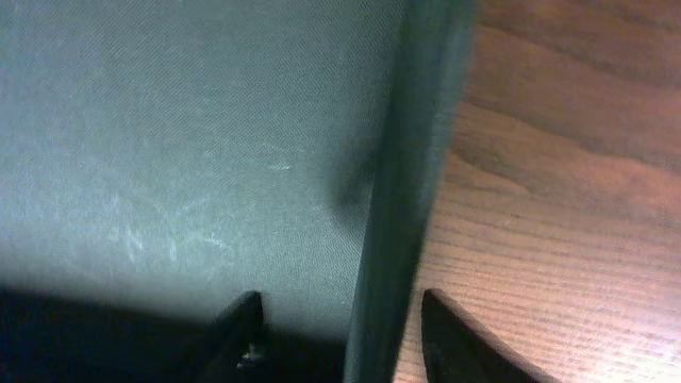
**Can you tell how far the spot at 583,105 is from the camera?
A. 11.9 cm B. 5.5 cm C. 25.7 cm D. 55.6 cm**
A. 11.9 cm

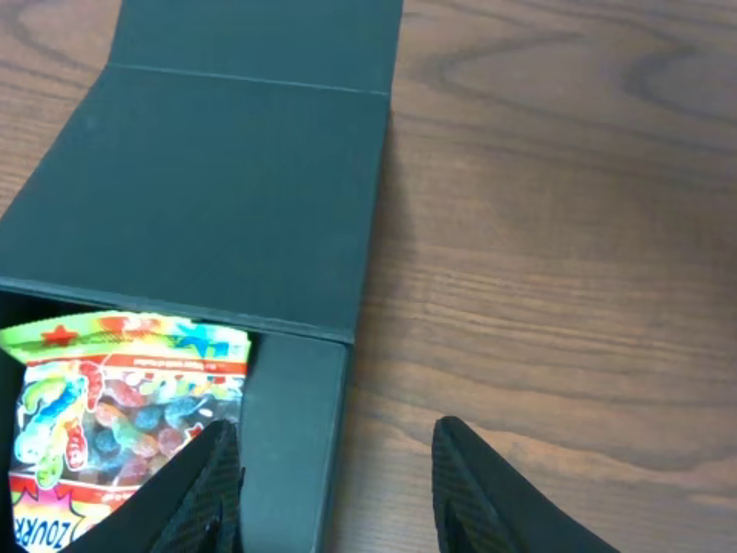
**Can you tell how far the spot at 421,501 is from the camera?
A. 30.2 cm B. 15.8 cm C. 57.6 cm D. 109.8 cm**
A. 30.2 cm

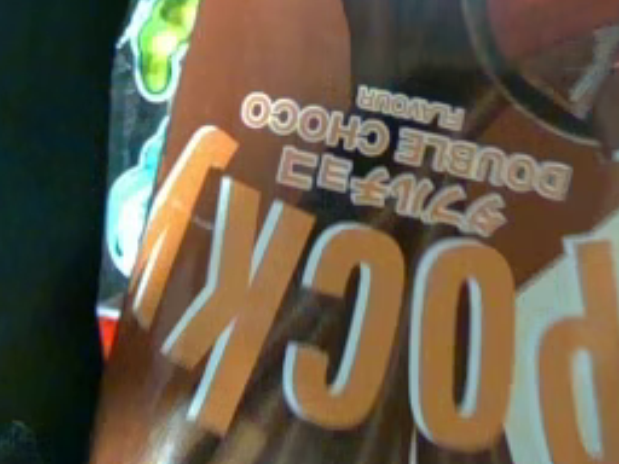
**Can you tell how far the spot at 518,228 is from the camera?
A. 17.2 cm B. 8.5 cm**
B. 8.5 cm

